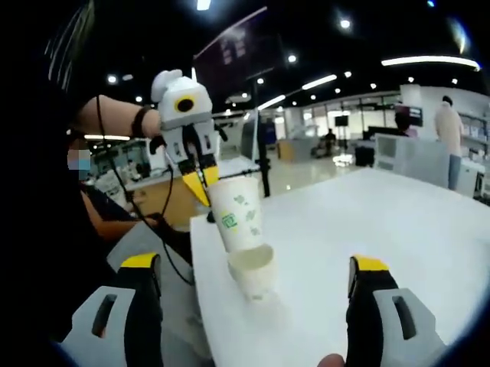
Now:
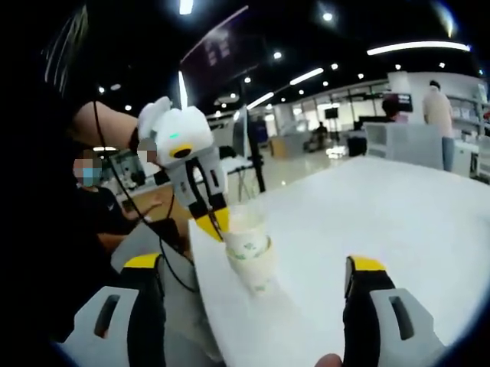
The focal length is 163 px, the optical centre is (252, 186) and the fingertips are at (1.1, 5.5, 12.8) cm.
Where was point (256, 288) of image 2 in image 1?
[253, 297]
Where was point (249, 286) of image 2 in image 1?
[246, 294]
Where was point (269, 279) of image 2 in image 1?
[268, 289]
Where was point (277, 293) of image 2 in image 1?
[275, 301]
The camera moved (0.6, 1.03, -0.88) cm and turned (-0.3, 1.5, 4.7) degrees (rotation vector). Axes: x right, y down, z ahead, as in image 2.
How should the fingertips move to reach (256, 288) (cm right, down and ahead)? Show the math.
Same point in image 1: (253, 297)
Lens distortion: too large to triangulate
Estimated depth ≈ 24.1 cm
Right of the camera ≈ 0.6 cm
Down from the camera ≈ 17.6 cm
From the fingertips = (right, down, depth) - fingertips = (0.6, 17.6, 24.1) - (1.1, 5.5, 12.8) = (-0.5, 12.1, 11.3) cm
Between the fingers? no
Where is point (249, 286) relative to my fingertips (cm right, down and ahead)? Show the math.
Same point in image 1: (246, 294)
Lens distortion: too large to triangulate
Estimated depth ≈ 24.1 cm
Right of the camera ≈ -0.6 cm
Down from the camera ≈ 17.0 cm
From the fingertips = (right, down, depth) - fingertips = (-0.6, 17.0, 24.1) - (1.1, 5.5, 12.8) = (-1.7, 11.5, 11.3) cm
Between the fingers? no
